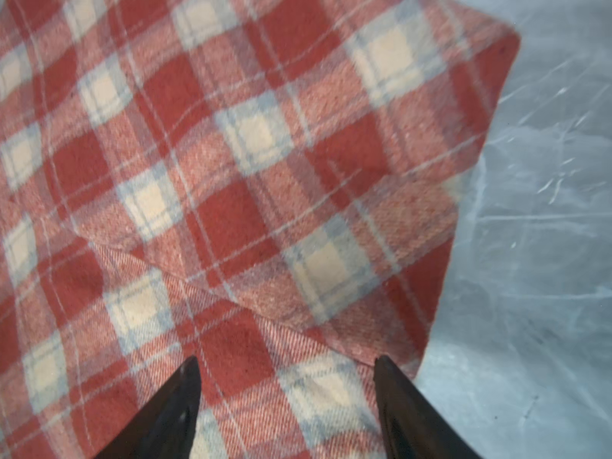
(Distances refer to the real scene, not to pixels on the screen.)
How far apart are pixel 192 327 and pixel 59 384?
11.3 centimetres

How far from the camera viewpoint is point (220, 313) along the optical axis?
157 millimetres

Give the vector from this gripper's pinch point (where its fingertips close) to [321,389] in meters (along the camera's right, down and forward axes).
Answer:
(0.016, 0.038, 0.056)

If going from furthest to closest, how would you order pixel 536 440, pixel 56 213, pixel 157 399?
pixel 56 213
pixel 536 440
pixel 157 399

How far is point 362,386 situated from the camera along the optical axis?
146 millimetres

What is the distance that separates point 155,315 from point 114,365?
0.143 feet

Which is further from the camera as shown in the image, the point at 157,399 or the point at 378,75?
the point at 378,75

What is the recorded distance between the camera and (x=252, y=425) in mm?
154

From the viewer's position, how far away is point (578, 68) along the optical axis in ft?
0.487

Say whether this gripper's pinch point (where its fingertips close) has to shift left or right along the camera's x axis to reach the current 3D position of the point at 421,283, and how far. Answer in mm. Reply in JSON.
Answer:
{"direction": "right", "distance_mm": 68}

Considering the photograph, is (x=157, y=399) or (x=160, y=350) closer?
(x=157, y=399)

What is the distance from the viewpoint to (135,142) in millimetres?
173

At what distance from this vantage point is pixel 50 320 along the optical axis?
0.176 meters

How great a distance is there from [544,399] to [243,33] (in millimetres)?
260

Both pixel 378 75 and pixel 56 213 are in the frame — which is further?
pixel 56 213

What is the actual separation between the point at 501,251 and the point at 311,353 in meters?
0.117

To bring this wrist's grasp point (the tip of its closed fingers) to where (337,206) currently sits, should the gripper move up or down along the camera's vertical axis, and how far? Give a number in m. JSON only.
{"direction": "up", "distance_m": 0.061}

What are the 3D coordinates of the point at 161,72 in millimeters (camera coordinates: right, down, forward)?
(-102, -104, 171)

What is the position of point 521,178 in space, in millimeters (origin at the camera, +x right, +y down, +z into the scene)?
(117, -27, 150)

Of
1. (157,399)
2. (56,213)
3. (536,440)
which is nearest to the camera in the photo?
(157,399)

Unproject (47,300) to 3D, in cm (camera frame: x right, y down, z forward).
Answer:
(-19.0, 4.9, 17.6)

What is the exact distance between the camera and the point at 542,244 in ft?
0.477

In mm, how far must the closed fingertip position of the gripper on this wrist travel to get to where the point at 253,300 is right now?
65

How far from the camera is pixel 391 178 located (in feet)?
0.486

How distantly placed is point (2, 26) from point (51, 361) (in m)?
0.306

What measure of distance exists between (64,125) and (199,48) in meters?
0.123

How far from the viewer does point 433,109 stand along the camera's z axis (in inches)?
5.66
